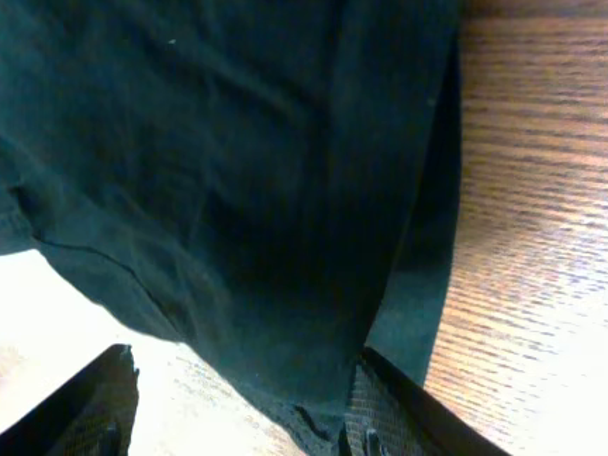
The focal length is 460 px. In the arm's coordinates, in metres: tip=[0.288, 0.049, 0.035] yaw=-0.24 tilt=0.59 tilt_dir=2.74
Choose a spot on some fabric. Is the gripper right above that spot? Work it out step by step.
Fabric: pixel (145, 111)
Going straight down, the gripper lands at: (311, 295)
Gap right in the picture ≈ -0.055 m
Gap up in the picture ≈ 0.044 m
Picture right, in the arm's axes = (cos(yaw), sin(yaw)) = (cos(-0.24), sin(-0.24)) = (0.971, -0.238)
Picture up, in the arm's axes = (-sin(yaw), cos(yaw)) = (0.238, 0.971)
Move = gap right · picture right + gap up · picture up = -0.055 · (0.971, -0.238) + 0.044 · (0.238, 0.971) = (-0.043, 0.056) m
New position = tip + move = (0.288, 0.049) + (-0.043, 0.056) = (0.245, 0.105) m
Length of the move = √((-0.043)² + 0.056²) = 0.071 m
Lined up (within 0.02 m)? 0.071 ≥ 0.02, so no
